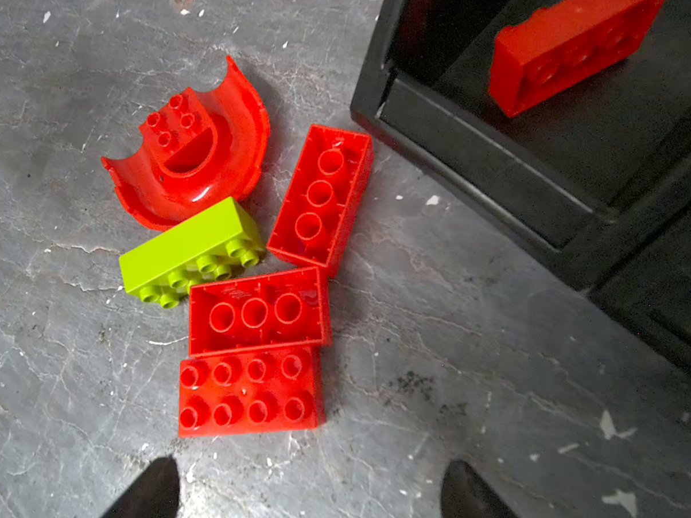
Query: How far does the hand have to reach forward to get level with the studded red brick seen at (252, 392), in cm? No need to be exact.
Result: roughly 6 centimetres
Query: The studded red brick seen at (252, 392) - right of the hand or not?
Result: no
